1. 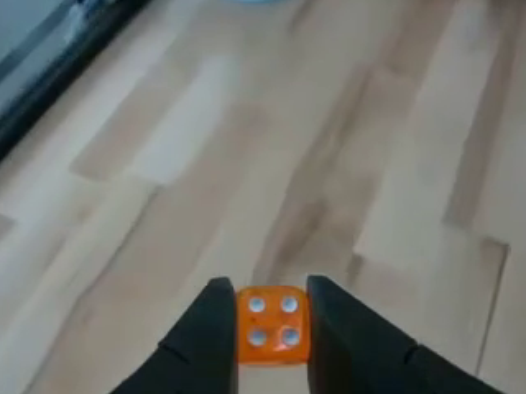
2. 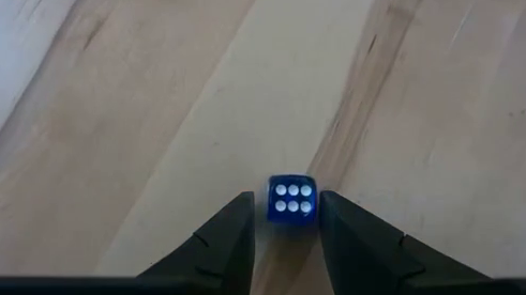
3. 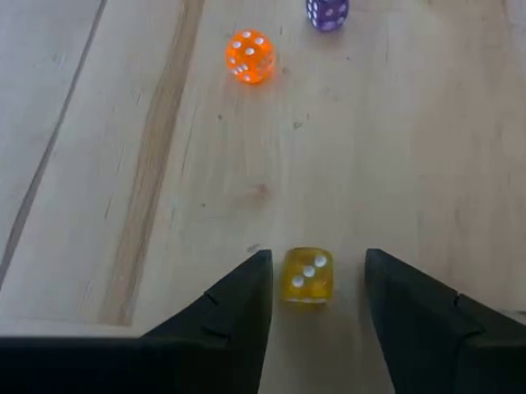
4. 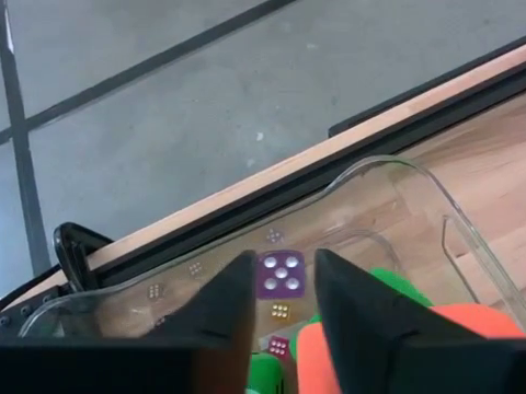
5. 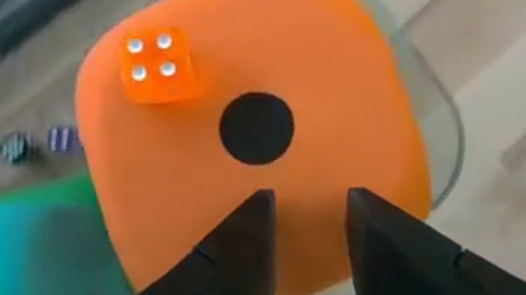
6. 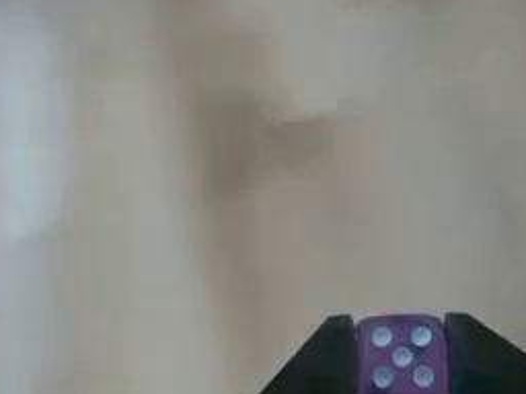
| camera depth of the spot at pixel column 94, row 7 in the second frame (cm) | 12.2 |
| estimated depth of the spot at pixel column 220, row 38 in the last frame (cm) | 33.8 |
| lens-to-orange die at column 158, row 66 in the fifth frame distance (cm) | 10.6 |
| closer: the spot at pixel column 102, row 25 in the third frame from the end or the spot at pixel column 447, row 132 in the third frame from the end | spot at pixel column 447, row 132 in the third frame from the end |
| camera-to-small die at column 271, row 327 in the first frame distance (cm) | 9.6 |
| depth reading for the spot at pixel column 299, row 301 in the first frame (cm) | 9.8 |
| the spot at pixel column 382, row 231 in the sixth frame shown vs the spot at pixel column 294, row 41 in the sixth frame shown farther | spot at pixel column 294, row 41 in the sixth frame shown |
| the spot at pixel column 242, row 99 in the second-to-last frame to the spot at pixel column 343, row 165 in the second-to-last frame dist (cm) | 2.8 |
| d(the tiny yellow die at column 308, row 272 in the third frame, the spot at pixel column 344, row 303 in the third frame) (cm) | 1.5 |
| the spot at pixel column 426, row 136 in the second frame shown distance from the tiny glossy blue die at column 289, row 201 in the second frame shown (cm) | 5.4 |
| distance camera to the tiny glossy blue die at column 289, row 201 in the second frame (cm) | 10.2 |
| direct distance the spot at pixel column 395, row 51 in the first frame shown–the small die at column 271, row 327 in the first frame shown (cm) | 40.4 |
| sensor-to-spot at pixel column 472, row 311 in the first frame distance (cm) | 31.8 |
